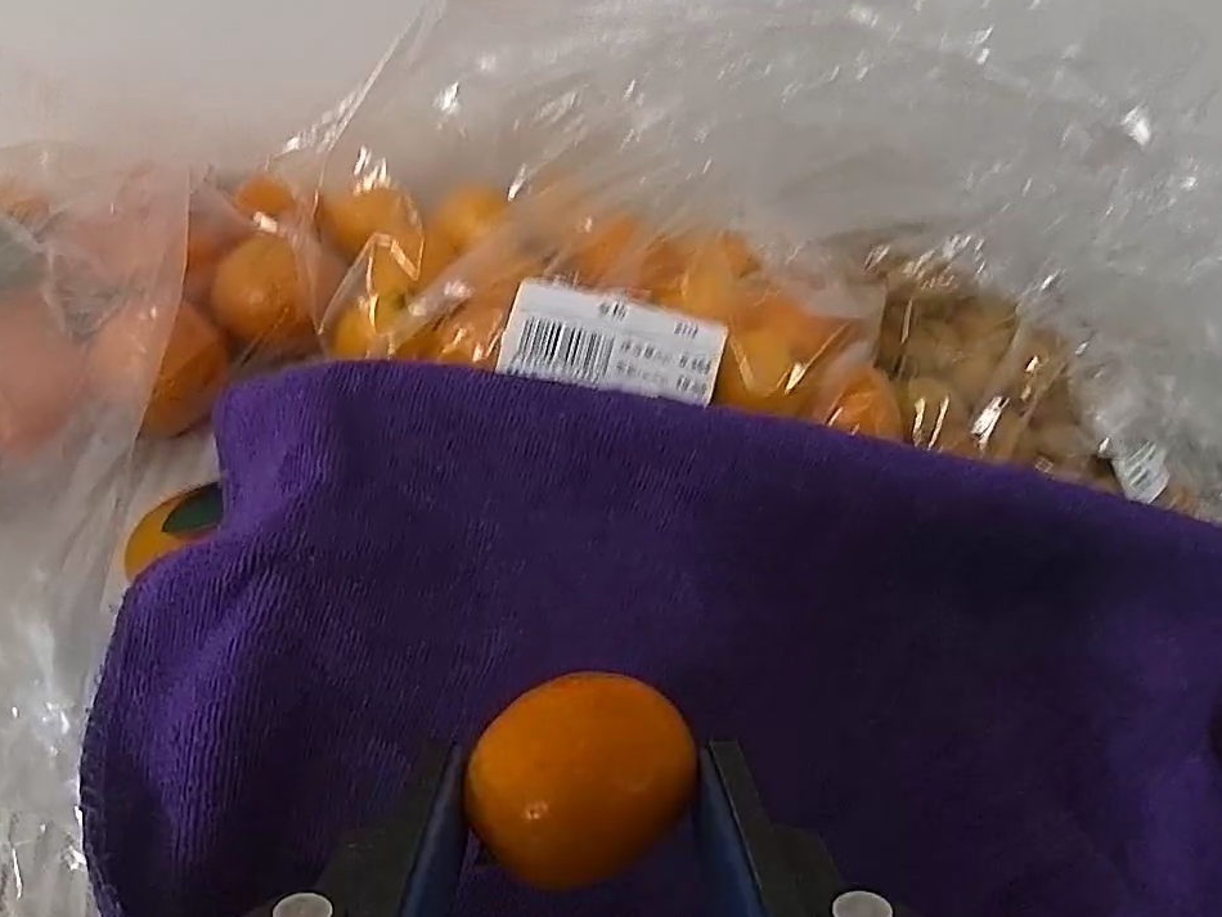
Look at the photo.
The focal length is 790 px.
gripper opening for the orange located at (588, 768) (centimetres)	3
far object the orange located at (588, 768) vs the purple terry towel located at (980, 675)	purple terry towel
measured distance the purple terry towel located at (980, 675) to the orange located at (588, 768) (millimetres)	129
